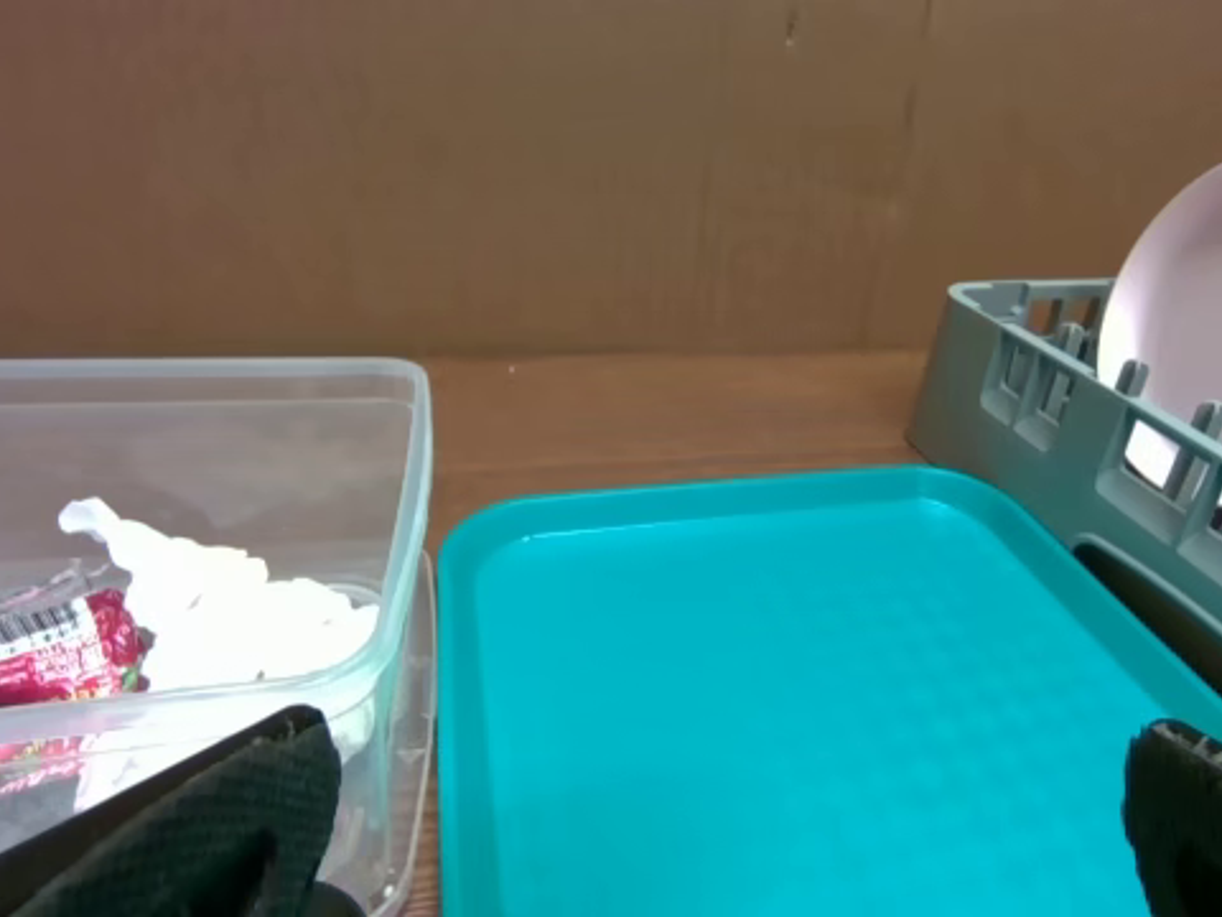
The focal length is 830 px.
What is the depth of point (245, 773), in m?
0.078
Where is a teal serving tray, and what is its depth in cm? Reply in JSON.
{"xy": [803, 689], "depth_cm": 33.4}
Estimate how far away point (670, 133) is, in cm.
55.4
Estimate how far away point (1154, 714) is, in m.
0.341
